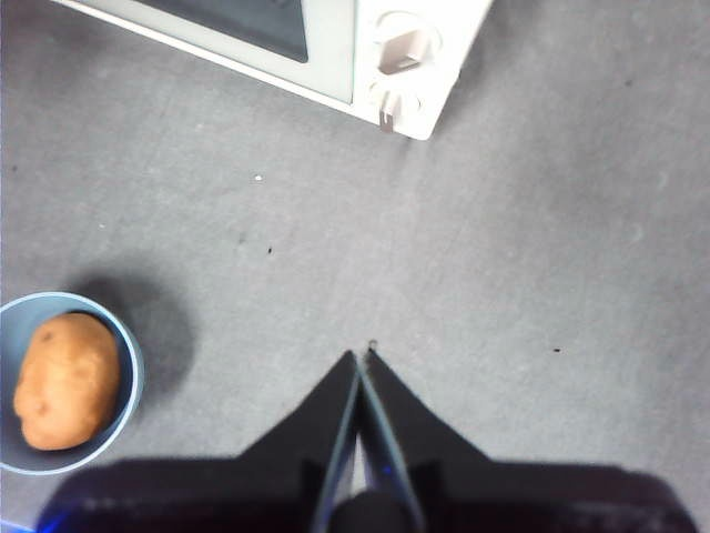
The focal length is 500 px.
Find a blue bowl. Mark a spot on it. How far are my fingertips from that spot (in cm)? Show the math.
Where the fingertips would meet: at (363, 361), depth ≈ 13.4 cm
Blue bowl: at (20, 315), depth ≈ 34.8 cm
Ahead = object depth - fingertip depth = 34.8 - 13.4 = 21.4 cm
Right of the fingertips ≈ -23.8 cm
Down from the fingertips ≈ 0.9 cm
Total distance = √(ahead² + right² + down²) = √(21.4² + (-23.8)² + 0.9²) = 32.0 cm
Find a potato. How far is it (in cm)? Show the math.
Location: (68, 383)
Opposite edges: (56, 448), (80, 313)
Span in the image = √((80 - 56)² + (448 - 313)²) = 137 px
Actual span ≈ 9.1 cm
Depth = focal length · actual span / span in the image = 500 · 9.1 / 137 = 33.2 cm
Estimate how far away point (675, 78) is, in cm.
44.5
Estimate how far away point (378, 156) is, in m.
0.42
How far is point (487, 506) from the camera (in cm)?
5.3
